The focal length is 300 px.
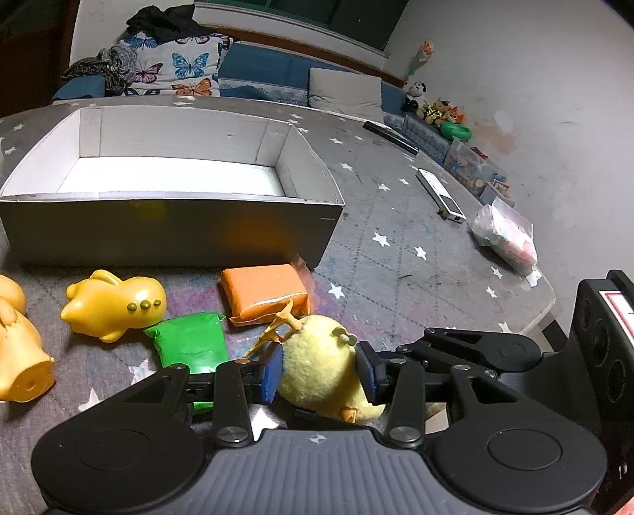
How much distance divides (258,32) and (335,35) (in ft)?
2.622

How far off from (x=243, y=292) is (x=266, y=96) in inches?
75.76

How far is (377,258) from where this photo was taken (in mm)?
321

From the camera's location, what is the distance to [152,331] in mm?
159

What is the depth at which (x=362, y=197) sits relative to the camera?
0.410 metres

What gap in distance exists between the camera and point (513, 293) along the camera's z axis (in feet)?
1.321

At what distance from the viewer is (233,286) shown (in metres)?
0.204

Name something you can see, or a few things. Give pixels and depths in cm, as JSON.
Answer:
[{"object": "orange packet", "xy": [266, 293], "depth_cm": 20.8}, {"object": "yellow plastic animal toy", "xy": [115, 305], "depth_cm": 14.3}, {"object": "green packet", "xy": [190, 344], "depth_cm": 15.8}]

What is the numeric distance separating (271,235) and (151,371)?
0.131 metres

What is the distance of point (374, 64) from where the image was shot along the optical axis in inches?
94.46

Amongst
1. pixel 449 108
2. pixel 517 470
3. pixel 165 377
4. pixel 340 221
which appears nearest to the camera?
pixel 517 470

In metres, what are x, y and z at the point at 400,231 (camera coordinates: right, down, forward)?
(0.109, -0.063, 0.381)

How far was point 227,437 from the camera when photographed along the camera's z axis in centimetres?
5.9

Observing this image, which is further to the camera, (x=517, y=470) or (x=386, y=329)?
(x=386, y=329)

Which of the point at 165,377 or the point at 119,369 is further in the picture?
the point at 119,369

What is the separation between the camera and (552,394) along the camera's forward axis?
0.114m

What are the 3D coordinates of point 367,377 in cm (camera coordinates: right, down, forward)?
(1.9, 4.0, 11.4)

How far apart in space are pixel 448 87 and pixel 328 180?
101.36 inches
